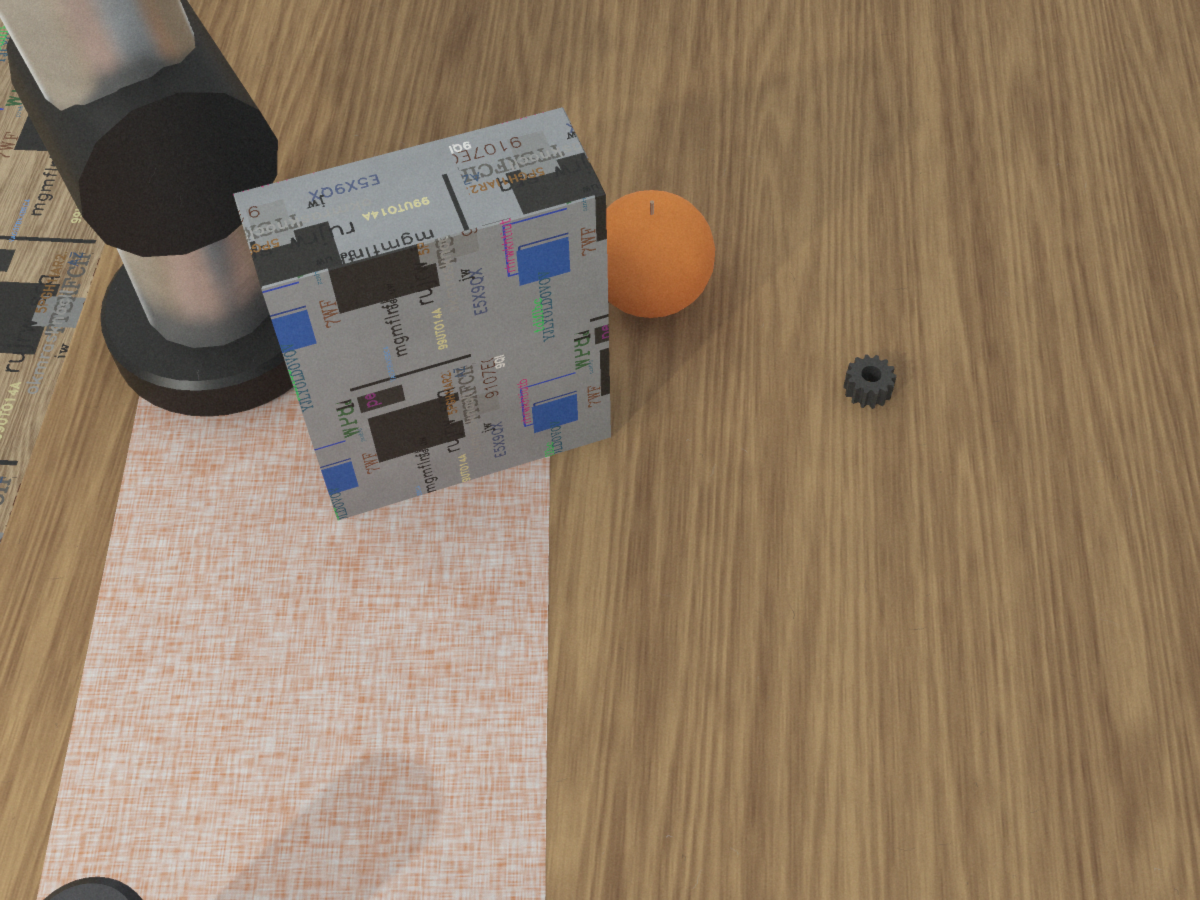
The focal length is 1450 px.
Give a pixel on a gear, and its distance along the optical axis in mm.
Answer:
[873, 374], 887 mm

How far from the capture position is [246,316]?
2.838ft

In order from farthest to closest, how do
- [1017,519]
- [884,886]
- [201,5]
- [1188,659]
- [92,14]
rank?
[201,5]
[1017,519]
[1188,659]
[884,886]
[92,14]

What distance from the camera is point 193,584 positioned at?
2.696 ft

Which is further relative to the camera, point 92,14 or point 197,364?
point 197,364

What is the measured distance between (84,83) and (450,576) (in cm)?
32.2

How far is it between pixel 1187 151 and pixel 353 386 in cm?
61.2

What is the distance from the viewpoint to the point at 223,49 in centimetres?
107.2

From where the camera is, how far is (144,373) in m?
0.863

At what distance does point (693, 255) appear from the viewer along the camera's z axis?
0.875m

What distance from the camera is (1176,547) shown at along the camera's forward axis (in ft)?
2.705

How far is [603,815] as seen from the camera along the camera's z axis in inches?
29.28

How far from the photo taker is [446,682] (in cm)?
78.6

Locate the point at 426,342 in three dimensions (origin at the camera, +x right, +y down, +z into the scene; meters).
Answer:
(-0.089, -0.055, 0.741)

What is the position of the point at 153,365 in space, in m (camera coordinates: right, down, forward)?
(-0.267, -0.050, 0.865)

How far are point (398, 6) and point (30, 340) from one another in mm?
988

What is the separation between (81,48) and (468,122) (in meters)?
0.380

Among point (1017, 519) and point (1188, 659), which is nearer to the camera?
point (1188, 659)
